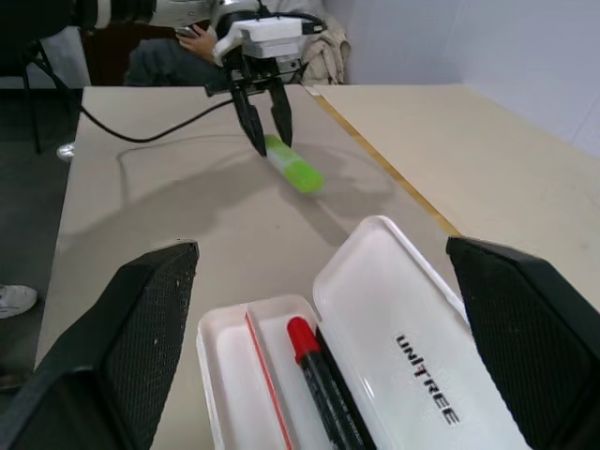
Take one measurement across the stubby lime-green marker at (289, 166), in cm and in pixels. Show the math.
Actual size ≈ 2.6 cm
Edge pixels: (282, 174), (298, 156)
Size in the image = √((298 - 282)² + (174 - 156)²) = 24 px
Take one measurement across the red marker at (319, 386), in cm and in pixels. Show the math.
Actual size ≈ 1.7 cm
Edge pixels: (310, 391), (334, 380)
Size in the image = √((334 - 310)² + (391 - 380)²) = 26 px
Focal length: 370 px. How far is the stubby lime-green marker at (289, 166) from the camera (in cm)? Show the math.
Depth = focal length × actual size / size in the image = 370 × 2.6 / 24 = 40.1 cm
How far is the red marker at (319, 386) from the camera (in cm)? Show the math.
Depth = focal length × actual size / size in the image = 370 × 1.7 / 26 = 24.2 cm
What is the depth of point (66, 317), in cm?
27.5
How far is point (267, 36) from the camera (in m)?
0.307
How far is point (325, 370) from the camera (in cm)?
24.7
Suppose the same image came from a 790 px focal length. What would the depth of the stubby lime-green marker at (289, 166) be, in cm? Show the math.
Depth = focal length × actual size / size in the image = 790 × 2.6 / 24 = 85.6 cm
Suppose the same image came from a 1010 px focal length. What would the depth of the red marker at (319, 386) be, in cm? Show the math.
Depth = focal length × actual size / size in the image = 1010 × 1.7 / 26 = 66.0 cm
